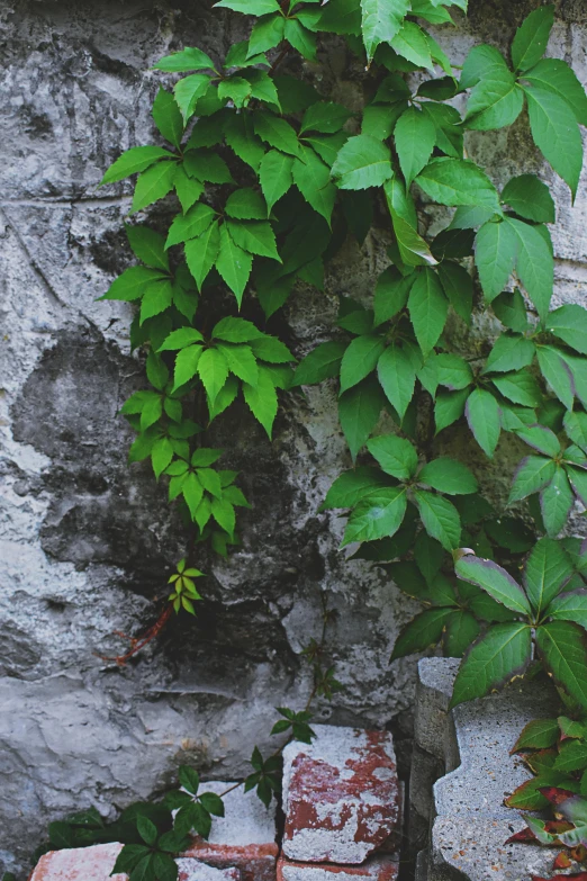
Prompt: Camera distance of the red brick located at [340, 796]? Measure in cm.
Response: I'd say 98.2 cm.

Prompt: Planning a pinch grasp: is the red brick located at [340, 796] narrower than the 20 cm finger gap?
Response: yes

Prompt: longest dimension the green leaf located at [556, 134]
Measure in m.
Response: 0.093 m end to end.

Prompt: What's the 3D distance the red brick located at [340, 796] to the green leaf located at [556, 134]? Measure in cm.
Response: Just about 59.6 cm.

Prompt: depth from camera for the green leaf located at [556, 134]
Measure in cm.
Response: Somewhere near 87.2 cm.

